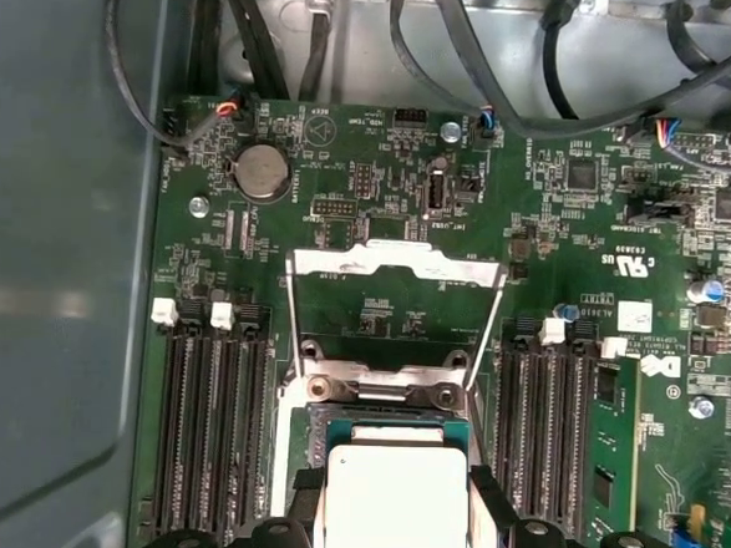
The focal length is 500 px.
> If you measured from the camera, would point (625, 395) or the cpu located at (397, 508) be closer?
the cpu located at (397, 508)
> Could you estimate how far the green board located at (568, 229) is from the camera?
0.189 meters
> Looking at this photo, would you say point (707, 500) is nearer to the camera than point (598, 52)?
yep
